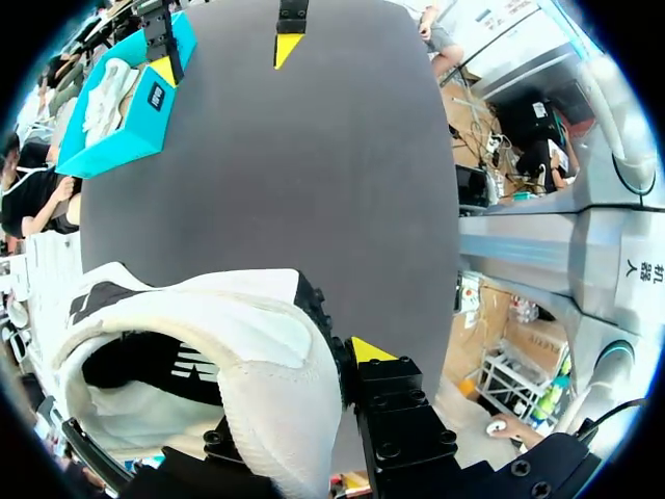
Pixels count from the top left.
How far does the spot at (364,94) lie from the point of view of this shot, in mm? A rough figure will do. Digits only. -> 375
What is the distance between the camera and the spot at (166,131), in mm? A rough figure will do. Digits only. -> 315
Is the spot at (194,160) less than 150 mm out from the lens? (Y/N) -> N
I'd like the distance from the camera to the spot at (420,201). In mm, please. A rough figure will do. Digits only. -> 416
Between the spot at (501,361) and the spot at (364,94), what's the distance, in mm? A rough figure will do. Digits only. -> 2188
quick q: the spot at (272,98) under 280 mm from the cam? (Y/N) -> N
I need to know which is nearer the camera, the spot at (422,194) or the spot at (501,361). -> spot at (422,194)
Now find how far the spot at (194,160) is from the spot at (272,98). In mm, please. A rough figure will do. Digits only. -> 197
